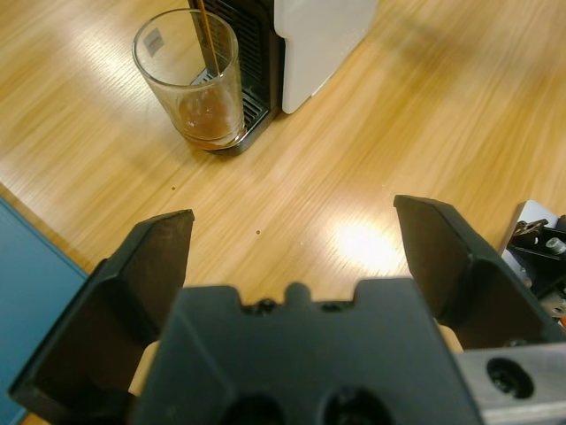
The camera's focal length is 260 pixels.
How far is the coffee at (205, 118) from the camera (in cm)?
21.1
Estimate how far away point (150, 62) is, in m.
0.193
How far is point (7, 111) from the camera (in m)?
0.272
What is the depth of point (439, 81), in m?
0.333
